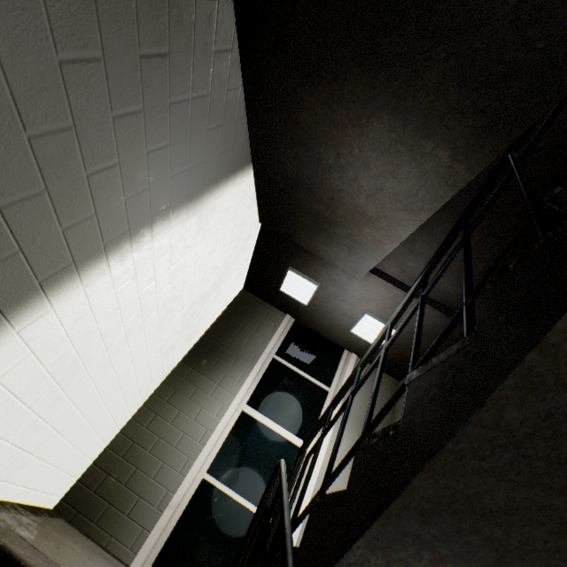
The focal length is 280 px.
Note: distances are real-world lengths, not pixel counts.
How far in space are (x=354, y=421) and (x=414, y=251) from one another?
96.5 inches

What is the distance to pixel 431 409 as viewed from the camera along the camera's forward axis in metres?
0.78

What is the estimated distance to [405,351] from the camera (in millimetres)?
4137

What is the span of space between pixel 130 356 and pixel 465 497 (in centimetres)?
248

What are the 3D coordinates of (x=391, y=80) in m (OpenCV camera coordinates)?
(0.51, -0.96, 1.33)

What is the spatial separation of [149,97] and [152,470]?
3.39 meters

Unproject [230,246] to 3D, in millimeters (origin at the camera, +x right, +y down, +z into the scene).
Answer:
(-605, -422, 3254)

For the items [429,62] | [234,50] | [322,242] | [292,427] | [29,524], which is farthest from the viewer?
[292,427]

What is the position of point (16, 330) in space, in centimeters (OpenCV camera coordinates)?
(-121, 21, 128)

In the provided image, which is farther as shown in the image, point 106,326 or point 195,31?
point 106,326

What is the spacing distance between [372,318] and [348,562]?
3356 mm

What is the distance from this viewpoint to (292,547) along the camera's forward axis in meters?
1.03

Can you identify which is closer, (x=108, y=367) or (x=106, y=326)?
(x=106, y=326)

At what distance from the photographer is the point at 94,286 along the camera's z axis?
158 cm

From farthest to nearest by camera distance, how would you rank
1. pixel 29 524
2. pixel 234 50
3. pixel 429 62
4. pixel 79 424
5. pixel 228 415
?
pixel 228 415 → pixel 79 424 → pixel 29 524 → pixel 234 50 → pixel 429 62

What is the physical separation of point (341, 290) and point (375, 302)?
477mm

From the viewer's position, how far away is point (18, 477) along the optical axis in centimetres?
188

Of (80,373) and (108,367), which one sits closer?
(80,373)

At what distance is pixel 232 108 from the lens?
188 centimetres

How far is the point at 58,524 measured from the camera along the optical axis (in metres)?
2.19

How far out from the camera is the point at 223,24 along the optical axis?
4.69ft

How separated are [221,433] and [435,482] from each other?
3.35m

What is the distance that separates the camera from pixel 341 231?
9.18ft
